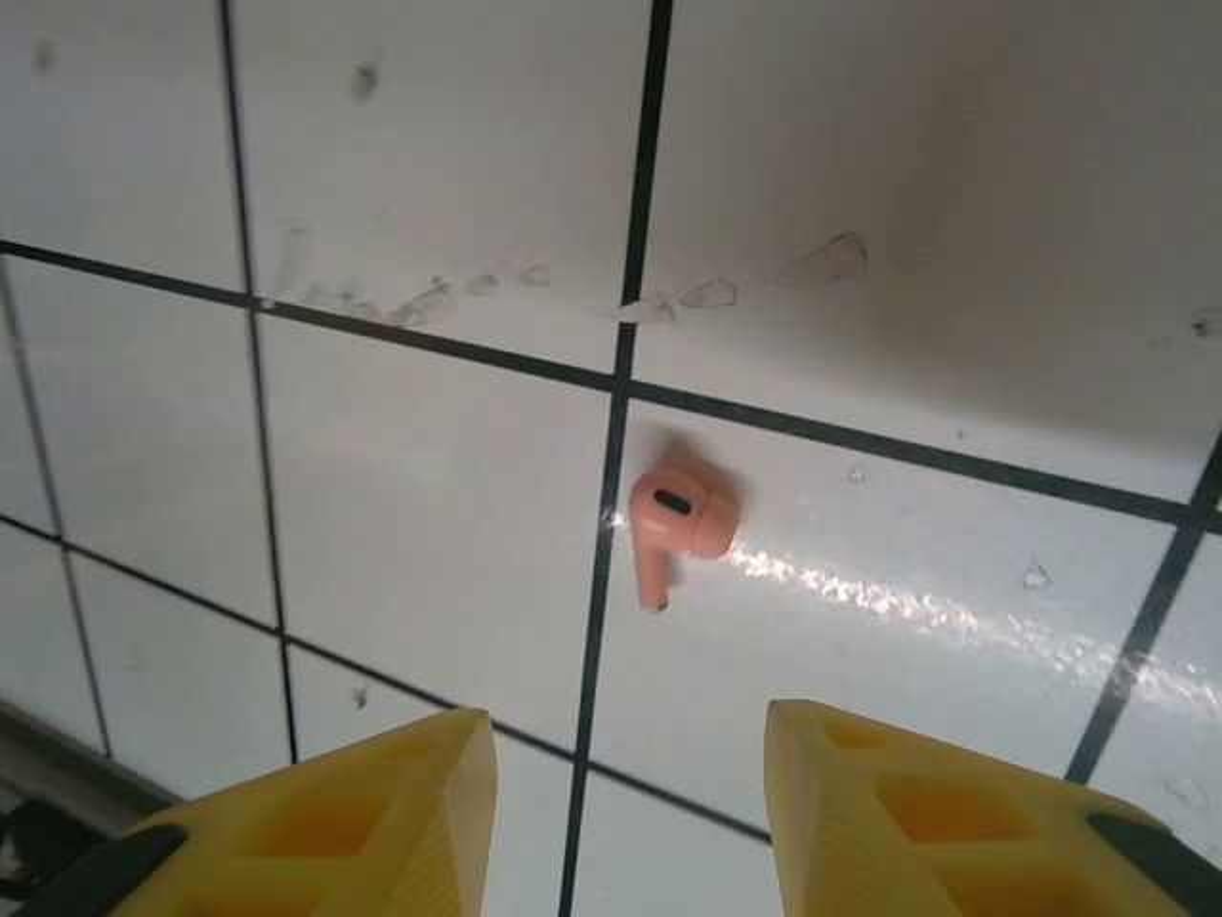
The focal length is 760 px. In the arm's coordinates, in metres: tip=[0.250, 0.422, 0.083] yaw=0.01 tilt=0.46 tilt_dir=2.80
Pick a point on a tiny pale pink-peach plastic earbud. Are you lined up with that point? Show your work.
Tiny pale pink-peach plastic earbud: pixel (676, 514)
Spot straight below the gripper: (765, 544)
Offset right in the image ≈ -0.014 m
Offset up in the image ≈ 0.008 m
Image right, in the arm's axes = (cos(yaw), sin(yaw)) = (cos(0.01), sin(0.01)) = (1.000, 0.010)
Image up, in the arm's axes = (-sin(yaw), cos(yaw)) = (-0.010, 1.000)
Move = offset right × image right + offset up × image up = -0.014 × (1.000, 0.010) + 0.008 × (-0.010, 1.000) = (-0.014, 0.008) m
Target = tip + move = (0.250, 0.422) + (-0.014, 0.008) = (0.236, 0.430) m
Length of the move = √((-0.014)² + 0.008²) = 0.016 m
Lined up (within 0.02 m)? 0.016 < 0.02, so yes
